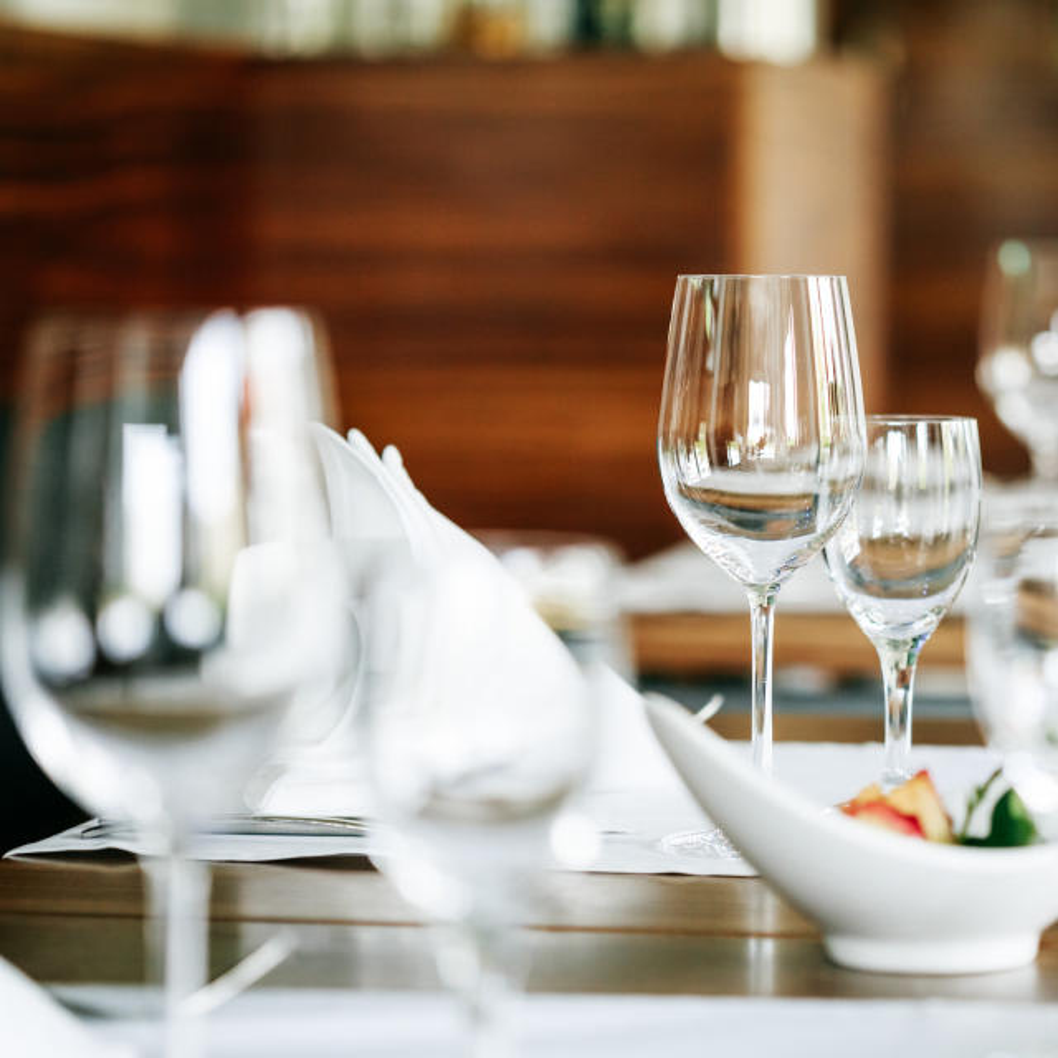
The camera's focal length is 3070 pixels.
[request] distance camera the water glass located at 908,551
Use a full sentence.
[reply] In this image, the depth of the water glass located at 908,551 is roughly 115.7 cm.
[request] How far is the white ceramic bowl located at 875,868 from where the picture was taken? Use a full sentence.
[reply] The white ceramic bowl located at 875,868 sits 100.9 cm from the camera.
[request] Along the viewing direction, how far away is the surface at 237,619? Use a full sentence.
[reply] The distance between the lens and the surface at 237,619 is 90.4 cm.
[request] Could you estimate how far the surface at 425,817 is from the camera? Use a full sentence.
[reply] From where the picture was taken, the surface at 425,817 is about 87.1 cm away.
